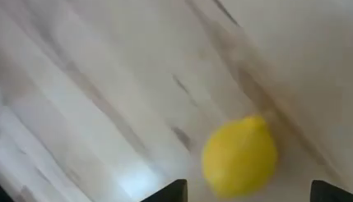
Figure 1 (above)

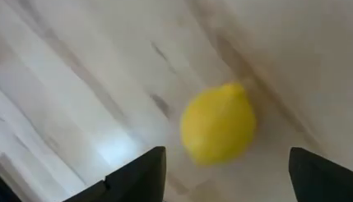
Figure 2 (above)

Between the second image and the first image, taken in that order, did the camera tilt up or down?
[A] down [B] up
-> B
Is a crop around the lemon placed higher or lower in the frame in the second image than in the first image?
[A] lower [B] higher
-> B
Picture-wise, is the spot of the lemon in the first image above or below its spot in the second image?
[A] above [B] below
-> B
